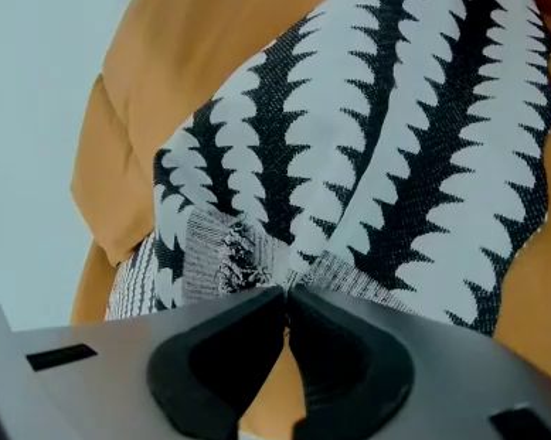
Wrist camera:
- point x=180, y=112 distance to camera: 24.0cm
- point x=197, y=321 distance to camera: 7.4cm
- point x=145, y=211 distance to camera: 46.4cm
- point x=105, y=126 distance to camera: 40.4cm
- point x=142, y=147 distance to camera: 32.7cm
- point x=211, y=20 distance to camera: 17.6cm
